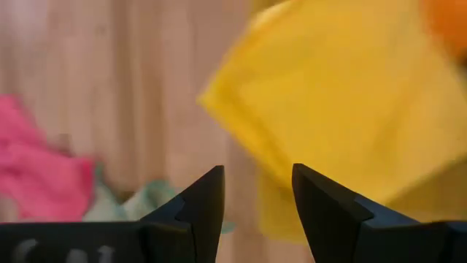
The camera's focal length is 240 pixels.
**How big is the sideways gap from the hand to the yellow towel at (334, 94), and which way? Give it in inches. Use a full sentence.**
The side-to-side move that centers the gripper on the yellow towel at (334, 94) is 2.8in to the right.

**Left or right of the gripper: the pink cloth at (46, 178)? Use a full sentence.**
The lateral correction needed for the pink cloth at (46, 178) is to the left.

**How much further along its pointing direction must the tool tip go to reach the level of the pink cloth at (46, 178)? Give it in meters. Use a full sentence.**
In the gripper's forward direction, the gap from the tips to the pink cloth at (46, 178) measures 0.228m.

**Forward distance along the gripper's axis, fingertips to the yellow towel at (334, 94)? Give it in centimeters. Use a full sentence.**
For the fingertips to be even with the yellow towel at (334, 94), the arm must advance 9.9cm.

